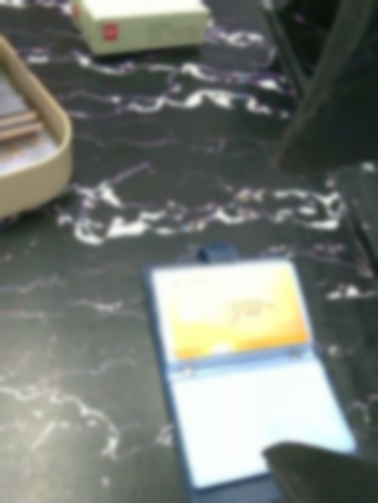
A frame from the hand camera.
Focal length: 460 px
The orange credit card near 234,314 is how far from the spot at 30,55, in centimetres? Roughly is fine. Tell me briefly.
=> Straight line: 30cm.
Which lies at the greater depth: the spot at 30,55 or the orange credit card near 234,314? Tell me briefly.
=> The spot at 30,55.
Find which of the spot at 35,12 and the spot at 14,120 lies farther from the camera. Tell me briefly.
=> The spot at 35,12.
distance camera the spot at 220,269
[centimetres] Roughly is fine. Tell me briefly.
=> 29cm.
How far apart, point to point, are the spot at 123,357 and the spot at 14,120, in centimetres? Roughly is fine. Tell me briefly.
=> approx 18cm
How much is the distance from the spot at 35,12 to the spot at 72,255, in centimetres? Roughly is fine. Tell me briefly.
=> approx 29cm
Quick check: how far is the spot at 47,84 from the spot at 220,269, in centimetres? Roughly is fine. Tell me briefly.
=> About 23cm apart.
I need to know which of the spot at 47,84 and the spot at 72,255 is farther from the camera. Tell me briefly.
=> The farther one is the spot at 47,84.
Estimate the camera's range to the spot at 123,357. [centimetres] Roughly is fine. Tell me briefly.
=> Approximately 27cm.
